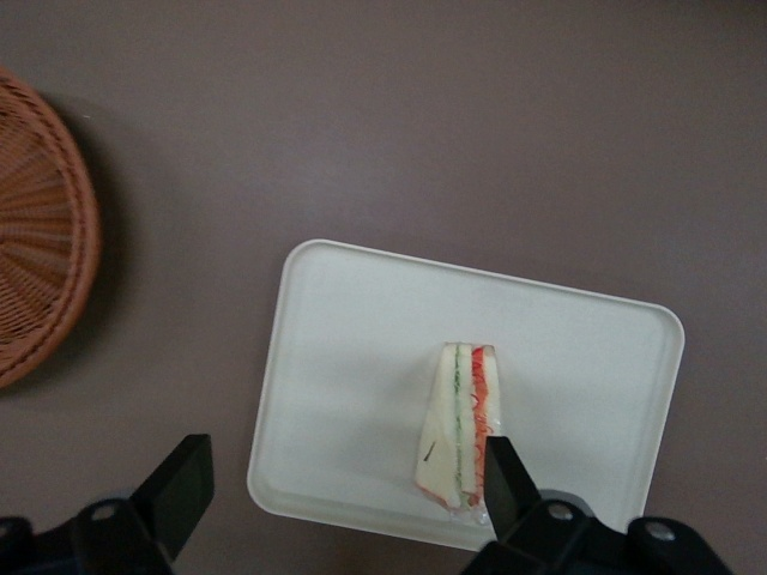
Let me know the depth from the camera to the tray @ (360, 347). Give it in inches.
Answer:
17.2 inches
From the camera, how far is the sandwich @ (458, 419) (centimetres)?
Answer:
40.7 centimetres
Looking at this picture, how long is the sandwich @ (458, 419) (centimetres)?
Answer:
14.5 centimetres
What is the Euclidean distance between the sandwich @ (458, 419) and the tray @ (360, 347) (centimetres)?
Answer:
11.1 centimetres
